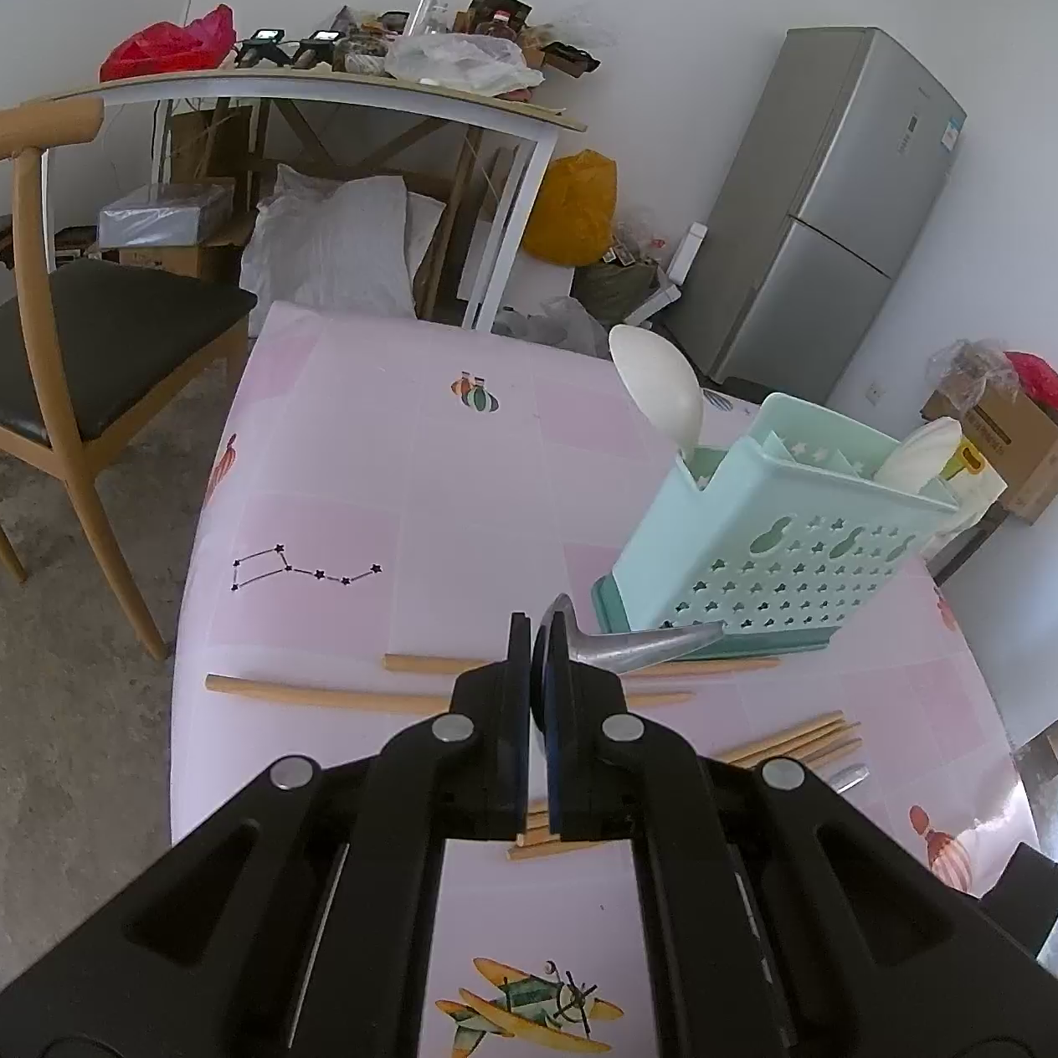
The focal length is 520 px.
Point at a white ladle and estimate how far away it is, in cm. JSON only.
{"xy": [659, 379], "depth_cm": 20.4}
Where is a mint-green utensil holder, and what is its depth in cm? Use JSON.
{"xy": [775, 534], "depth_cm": 20.6}
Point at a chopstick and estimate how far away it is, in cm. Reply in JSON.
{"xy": [231, 685], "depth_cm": 18.4}
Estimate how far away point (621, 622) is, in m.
0.263
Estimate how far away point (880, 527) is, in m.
0.224
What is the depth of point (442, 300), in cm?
161.3
